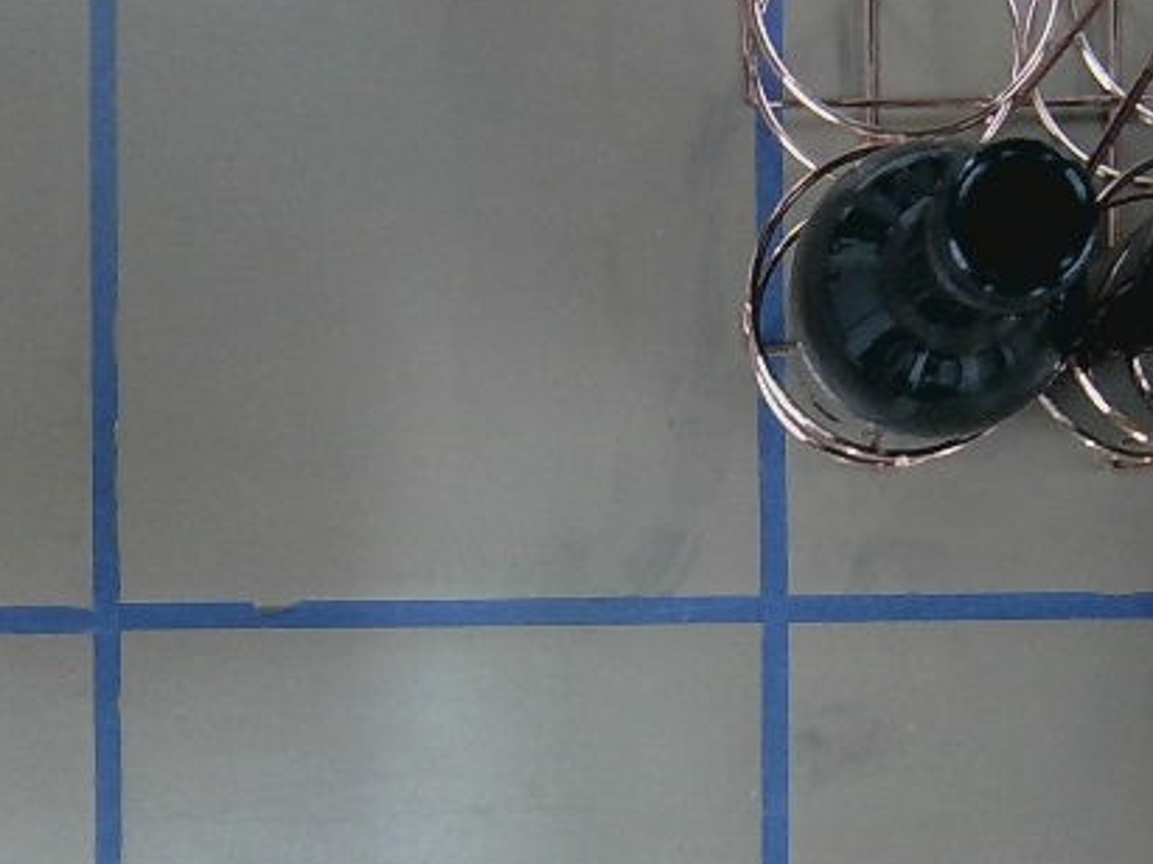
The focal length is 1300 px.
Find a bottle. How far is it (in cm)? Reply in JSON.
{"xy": [944, 256], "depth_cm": 21.7}
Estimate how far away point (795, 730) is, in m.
0.472
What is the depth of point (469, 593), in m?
0.472
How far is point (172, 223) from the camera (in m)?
0.471
